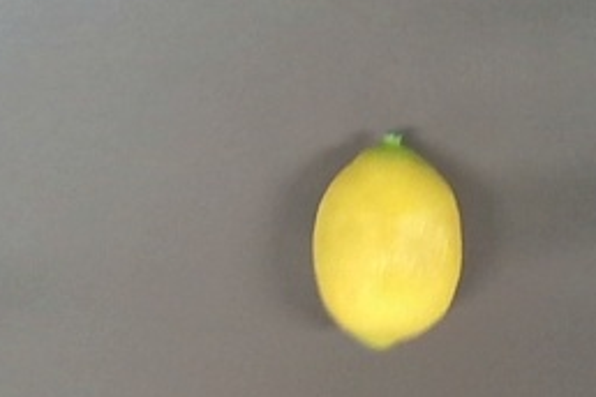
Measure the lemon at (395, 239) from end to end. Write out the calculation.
Physical size ≈ 7.3 cm
Edges: (326, 309), (449, 186)
Size in the image = √((449 - 326)² + (309 - 186)²) = 174 px
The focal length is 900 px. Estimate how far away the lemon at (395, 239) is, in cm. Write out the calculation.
Depth = focal length × physical size / size in the image = 900 × 7.3 / 174 = 37.8 cm
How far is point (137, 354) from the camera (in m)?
0.43
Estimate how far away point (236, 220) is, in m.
0.41
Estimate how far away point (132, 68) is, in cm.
38.5
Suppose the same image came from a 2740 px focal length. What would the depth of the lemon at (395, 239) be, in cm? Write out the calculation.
Depth = focal length × physical size / size in the image = 2740 × 7.3 / 174 = 115.0 cm
